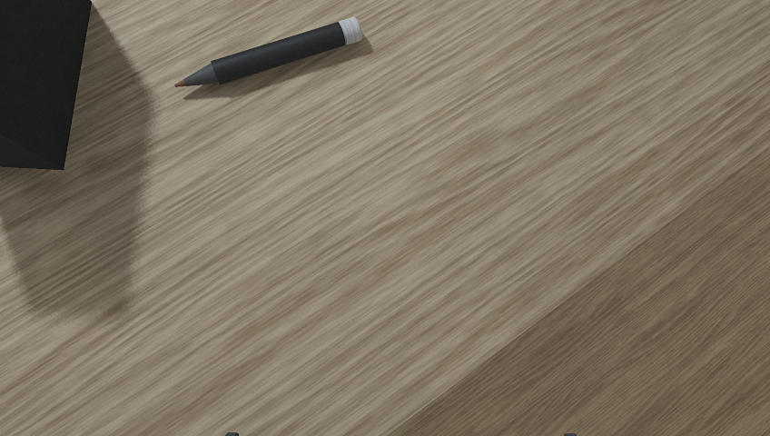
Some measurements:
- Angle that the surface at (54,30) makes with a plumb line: 0 deg
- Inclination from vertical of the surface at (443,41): 90 deg
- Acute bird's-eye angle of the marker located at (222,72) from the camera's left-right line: 22 deg
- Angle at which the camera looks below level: 77 deg
